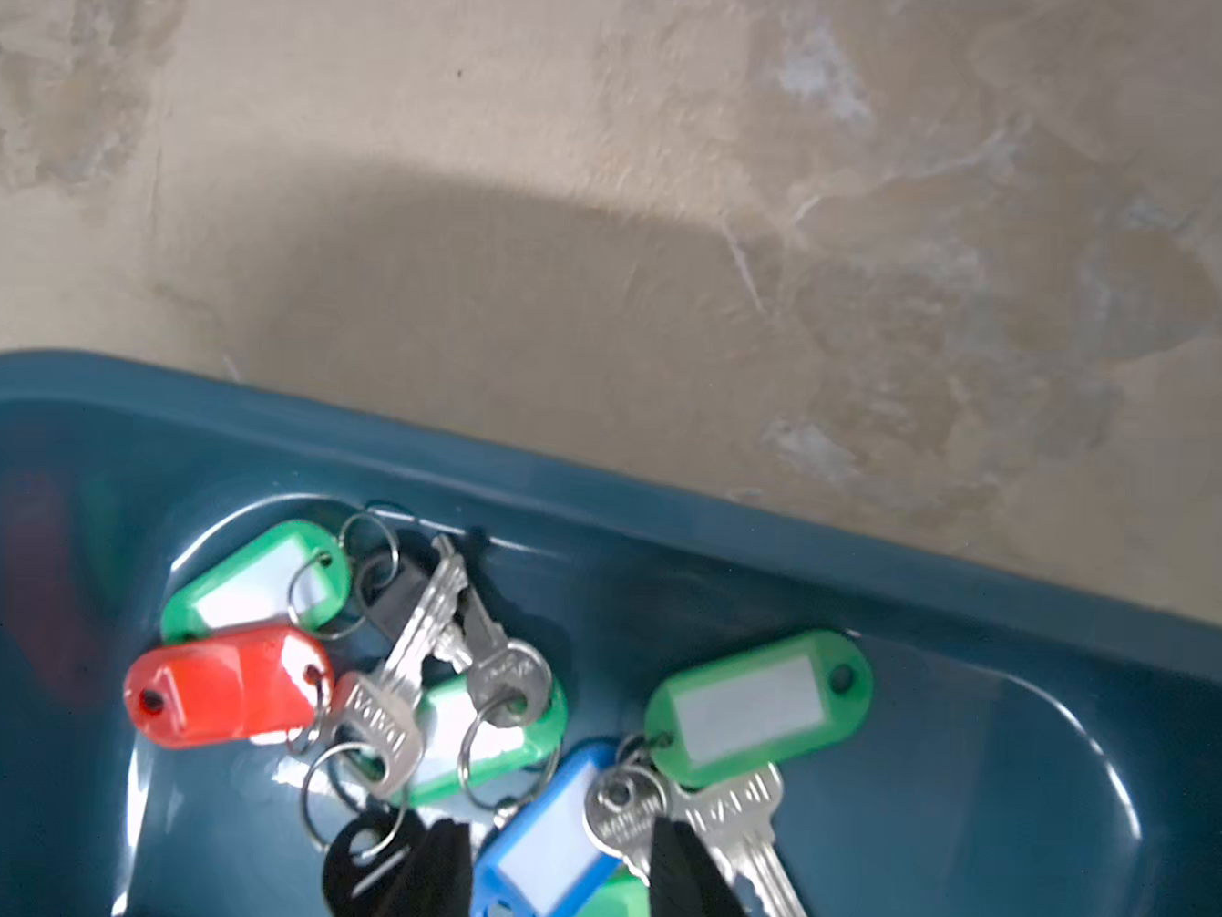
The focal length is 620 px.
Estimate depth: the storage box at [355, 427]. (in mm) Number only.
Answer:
71
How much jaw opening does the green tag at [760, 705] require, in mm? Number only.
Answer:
23
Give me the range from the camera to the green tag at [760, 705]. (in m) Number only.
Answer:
0.126
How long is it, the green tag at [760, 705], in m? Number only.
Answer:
0.049
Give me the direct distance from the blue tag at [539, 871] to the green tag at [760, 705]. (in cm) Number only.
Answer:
5.9
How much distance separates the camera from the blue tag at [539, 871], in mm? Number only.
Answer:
134
